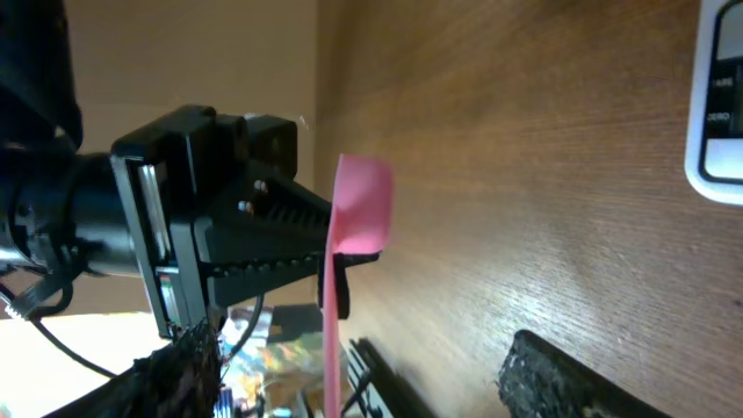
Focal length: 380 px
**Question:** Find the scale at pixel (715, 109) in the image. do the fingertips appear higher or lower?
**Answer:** Lower

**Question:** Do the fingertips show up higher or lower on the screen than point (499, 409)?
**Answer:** Higher

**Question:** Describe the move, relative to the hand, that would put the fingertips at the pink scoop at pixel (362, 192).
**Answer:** Left: 0.3 cm, up: 1.2 cm, forward: 7.4 cm

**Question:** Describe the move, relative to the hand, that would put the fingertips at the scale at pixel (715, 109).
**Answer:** Right: 11.4 cm, up: 5.0 cm, forward: 5.4 cm

